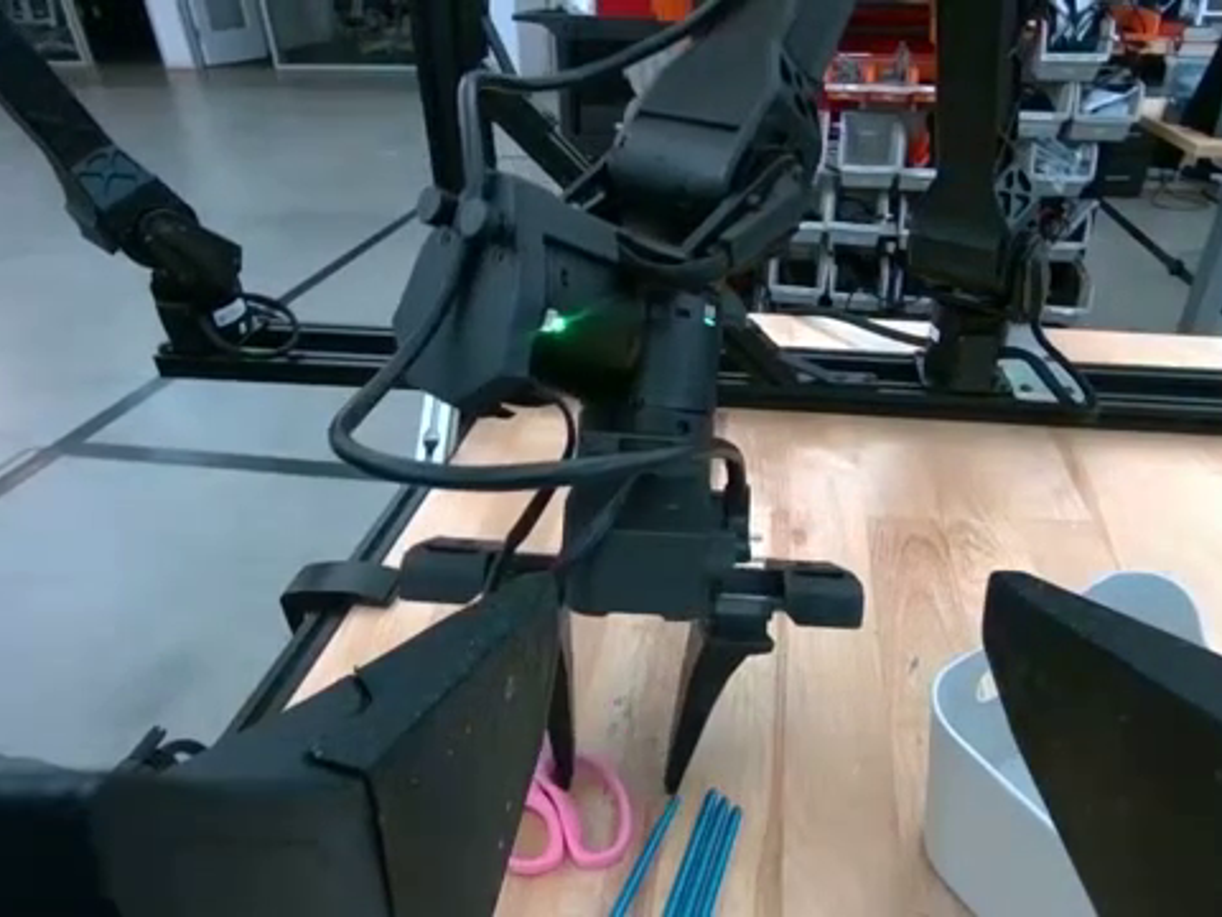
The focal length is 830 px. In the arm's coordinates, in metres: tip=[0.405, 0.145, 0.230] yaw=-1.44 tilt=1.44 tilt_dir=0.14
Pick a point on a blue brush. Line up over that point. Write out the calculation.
Blue brush: at (653, 841)
Going straight down, the gripper lands: below the image
Gap right in the image ≈ -0.034 m
Gap up in the image ≈ 0.126 m
Image right, in the arm's axes = (cos(yaw), sin(yaw)) = (cos(-1.44), sin(-1.44)) = (0.130, -0.991)
Image up, in the arm's axes = (-sin(yaw), cos(yaw)) = (0.991, 0.130)
Move = gap right × image right + gap up × image up = -0.034 × (0.130, -0.991) + 0.126 × (0.991, 0.130) = (0.120, 0.050) m
New position = tip + move = (0.405, 0.145) + (0.120, 0.050) = (0.525, 0.195) m
Distance to move = √(0.120² + 0.050²) = 0.130 m
Lined up already (within 0.02 m)? 0.130 ≥ 0.02, so no
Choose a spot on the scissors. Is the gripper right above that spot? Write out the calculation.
Scissors: at (551, 803)
Going straight down, the gripper lands: below the image
Gap right in the image ≈ -0.076 m
Gap up in the image ≈ 0.143 m
Image right, in the arm's axes = (cos(yaw), sin(yaw)) = (cos(-1.44), sin(-1.44)) = (0.130, -0.991)
Image up, in the arm's axes = (-sin(yaw), cos(yaw)) = (0.991, 0.130)
Move = gap right × image right + gap up × image up = -0.076 × (0.130, -0.991) + 0.143 × (0.991, 0.130) = (0.132, 0.094) m
New position = tip + move = (0.405, 0.145) + (0.132, 0.094) = (0.537, 0.239) m
Distance to move = √(0.132² + 0.094²) = 0.162 m
Lined up (within 0.02 m)? 0.162 ≥ 0.02, so no
